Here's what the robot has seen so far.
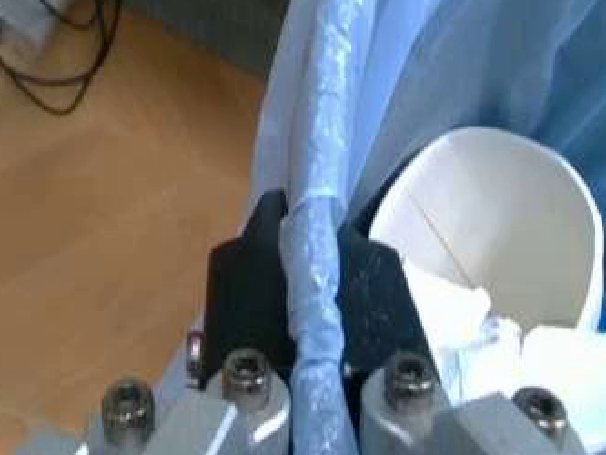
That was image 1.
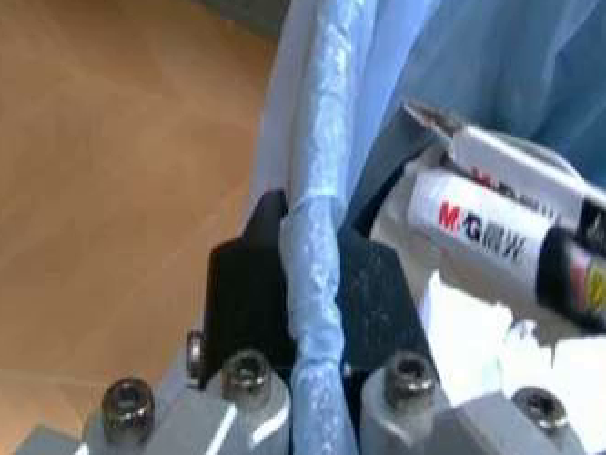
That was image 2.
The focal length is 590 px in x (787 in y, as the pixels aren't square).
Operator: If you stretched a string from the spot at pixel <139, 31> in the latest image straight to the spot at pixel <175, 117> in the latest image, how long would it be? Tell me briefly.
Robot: About 14.0 centimetres.
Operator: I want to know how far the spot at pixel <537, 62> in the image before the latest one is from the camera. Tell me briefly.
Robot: About 21.1 centimetres from the camera.
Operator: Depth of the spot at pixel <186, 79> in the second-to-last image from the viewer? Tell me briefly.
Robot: Roughly 110.7 centimetres.
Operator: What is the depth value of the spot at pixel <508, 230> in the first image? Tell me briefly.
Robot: Approximately 21.3 centimetres.
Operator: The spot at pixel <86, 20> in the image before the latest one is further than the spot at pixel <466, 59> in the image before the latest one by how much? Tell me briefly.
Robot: It's 83.3 centimetres deeper.
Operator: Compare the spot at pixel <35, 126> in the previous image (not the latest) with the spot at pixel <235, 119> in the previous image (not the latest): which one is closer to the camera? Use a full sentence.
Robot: The closer one is the spot at pixel <35, 126> in the previous image (not the latest).
